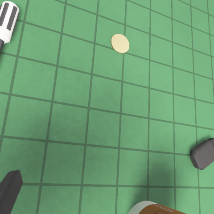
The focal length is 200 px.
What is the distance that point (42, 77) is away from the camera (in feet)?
0.658

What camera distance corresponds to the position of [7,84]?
0.185m

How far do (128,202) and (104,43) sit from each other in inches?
7.06

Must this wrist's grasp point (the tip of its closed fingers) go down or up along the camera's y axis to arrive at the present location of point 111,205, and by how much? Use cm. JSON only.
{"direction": "down", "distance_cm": 6.7}

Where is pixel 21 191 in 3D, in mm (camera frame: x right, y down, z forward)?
(-74, 73, 173)

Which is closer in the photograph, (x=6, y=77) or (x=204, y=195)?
(x=6, y=77)

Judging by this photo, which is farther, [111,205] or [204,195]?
[204,195]

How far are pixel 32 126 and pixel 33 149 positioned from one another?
0.021 meters

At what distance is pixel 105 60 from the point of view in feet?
0.776

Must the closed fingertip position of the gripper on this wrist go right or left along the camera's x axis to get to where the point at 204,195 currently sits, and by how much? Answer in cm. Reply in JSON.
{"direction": "right", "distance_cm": 11.5}

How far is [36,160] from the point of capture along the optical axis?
18.3 centimetres

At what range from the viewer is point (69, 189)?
19.0 centimetres

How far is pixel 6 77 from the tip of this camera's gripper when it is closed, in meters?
0.149

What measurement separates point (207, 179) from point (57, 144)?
7.91 inches

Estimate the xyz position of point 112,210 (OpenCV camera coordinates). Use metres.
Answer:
(0.005, 0.104, 0.204)

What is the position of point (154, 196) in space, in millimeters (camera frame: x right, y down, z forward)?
(53, 100, 228)

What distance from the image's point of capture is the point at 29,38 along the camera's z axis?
0.203 metres

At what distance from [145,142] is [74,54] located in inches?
5.05

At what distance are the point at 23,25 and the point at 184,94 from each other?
0.214 m

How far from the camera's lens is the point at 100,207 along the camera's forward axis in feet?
0.656

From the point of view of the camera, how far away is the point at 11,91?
18.6cm

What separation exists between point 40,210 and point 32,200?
0.012 meters

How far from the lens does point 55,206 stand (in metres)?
0.183
